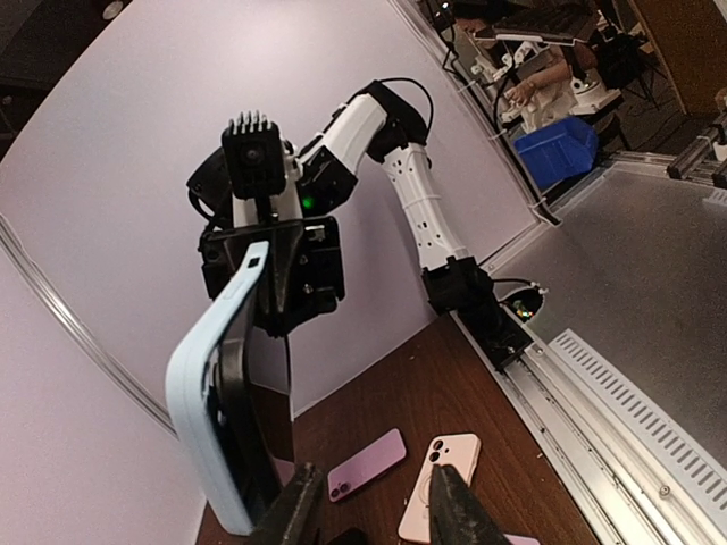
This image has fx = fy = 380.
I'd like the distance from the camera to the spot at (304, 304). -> About 0.249 meters.
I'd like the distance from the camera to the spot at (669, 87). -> About 2.548 meters.
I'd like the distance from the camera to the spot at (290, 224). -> About 0.252 meters.
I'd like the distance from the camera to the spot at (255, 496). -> About 0.103 meters.
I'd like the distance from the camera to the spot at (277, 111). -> About 0.668 meters.
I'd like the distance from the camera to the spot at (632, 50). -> About 2.666 meters.
